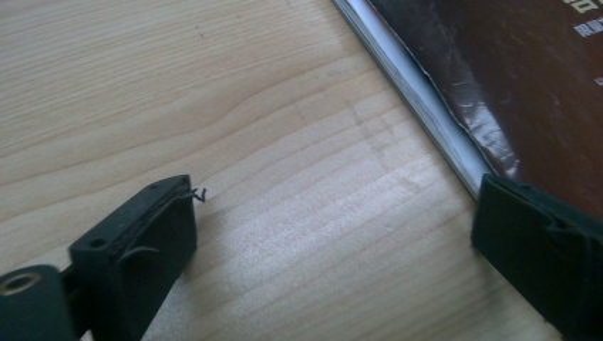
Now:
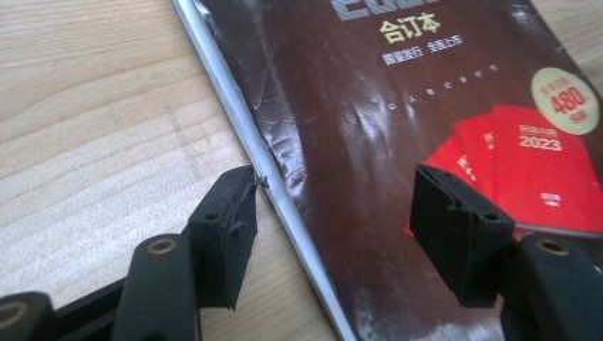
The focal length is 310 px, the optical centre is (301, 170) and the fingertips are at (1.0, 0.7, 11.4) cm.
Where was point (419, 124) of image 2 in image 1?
out of view
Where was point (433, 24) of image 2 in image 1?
out of view
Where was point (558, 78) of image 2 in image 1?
out of view
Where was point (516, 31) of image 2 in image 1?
out of view
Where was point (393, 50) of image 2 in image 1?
[586, 20]
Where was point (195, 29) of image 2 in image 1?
[369, 24]
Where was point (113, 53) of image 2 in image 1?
[292, 58]
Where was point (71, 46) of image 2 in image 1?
[258, 56]
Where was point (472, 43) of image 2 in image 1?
out of view
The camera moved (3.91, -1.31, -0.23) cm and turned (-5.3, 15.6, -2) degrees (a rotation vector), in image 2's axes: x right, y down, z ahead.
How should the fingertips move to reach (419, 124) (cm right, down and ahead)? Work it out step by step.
In image 1: out of view, so can't triangulate
Estimated depth ≈ 13.6 cm
Right of the camera = (x - centre x) * depth / focal length = (419 - 301) * 13.6 / 310 = 5.2 cm
Down from the camera = (y - centre y) * depth / focal length = (124 - 170) * 13.6 / 310 = -2.0 cm
From the fingertips = (right, down, depth) - fingertips = (5.2, -2.0, 13.6) - (1.0, 0.7, 11.4) = (4.2, -2.7, 2.2) cm
Is that point where the fingertips would close? no
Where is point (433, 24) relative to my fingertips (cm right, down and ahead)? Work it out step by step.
In image 1: out of view, so can't triangulate
Estimated depth ≈ 16.7 cm
Right of the camera = (x - centre x) * depth / focal length = (433 - 301) * 16.7 / 310 = 7.1 cm
Down from the camera = (y - centre y) * depth / focal length = (24 - 170) * 16.7 / 310 = -7.9 cm
From the fingertips = (right, down, depth) - fingertips = (7.1, -7.9, 16.7) - (1.0, 0.7, 11.4) = (6.1, -8.6, 5.3) cm
Is that point where the fingertips would close? no
